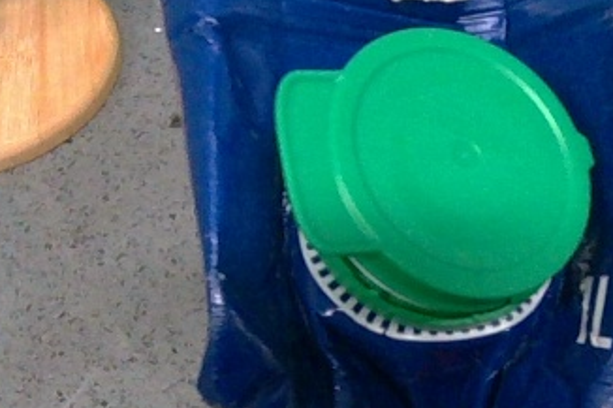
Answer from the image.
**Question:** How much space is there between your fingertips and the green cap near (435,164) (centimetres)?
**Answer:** roughly 4.1 centimetres

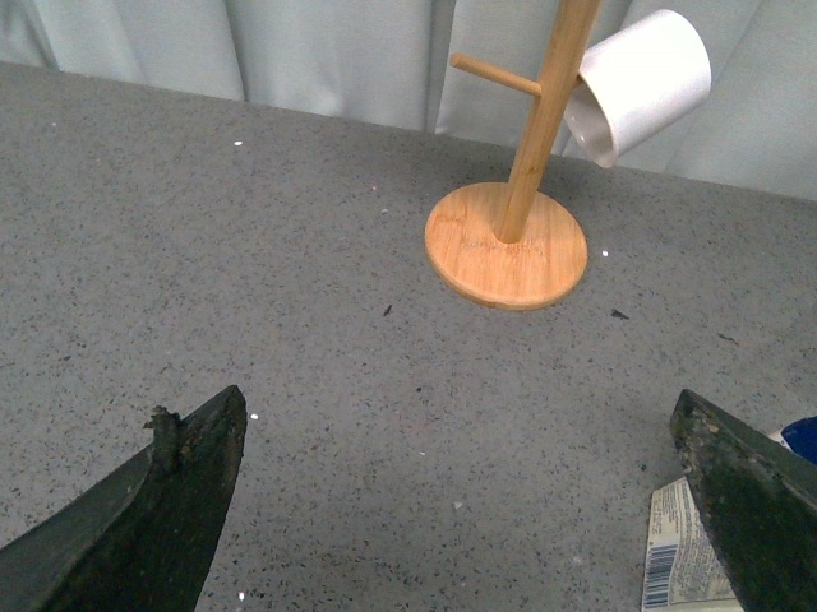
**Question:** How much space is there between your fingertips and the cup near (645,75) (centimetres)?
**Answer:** roughly 27.7 centimetres

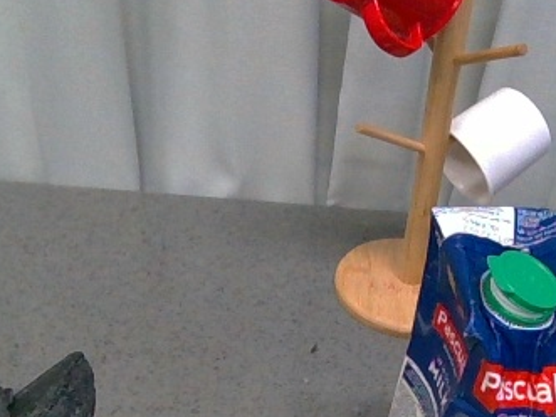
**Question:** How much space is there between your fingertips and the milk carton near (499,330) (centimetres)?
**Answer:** roughly 18.3 centimetres

